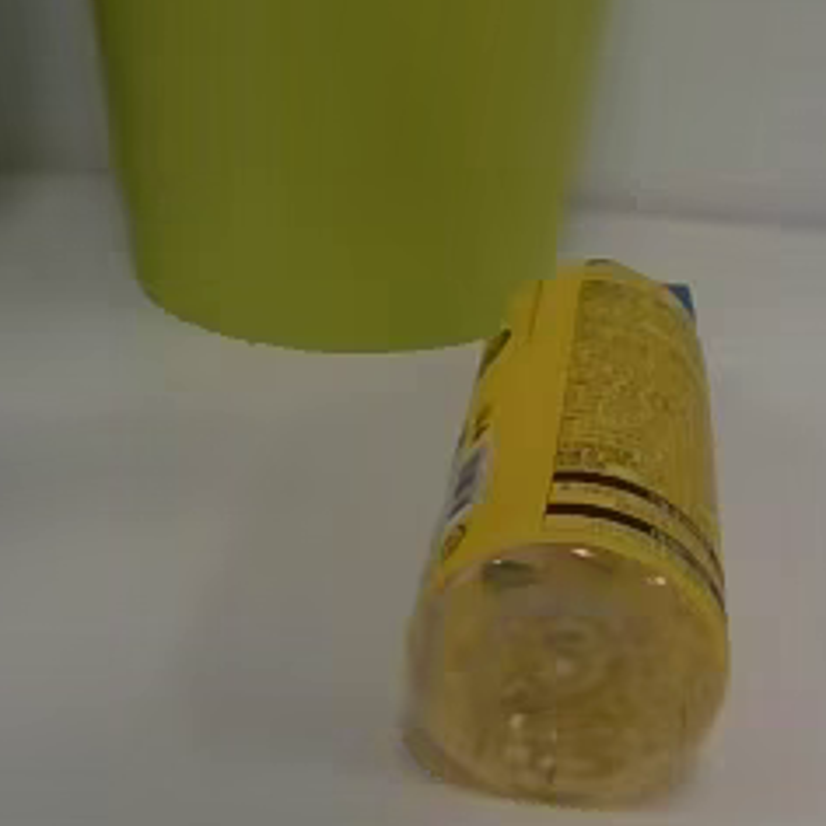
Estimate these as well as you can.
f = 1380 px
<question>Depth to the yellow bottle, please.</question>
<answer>9.8 in</answer>
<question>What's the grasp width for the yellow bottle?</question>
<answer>2.2 in</answer>
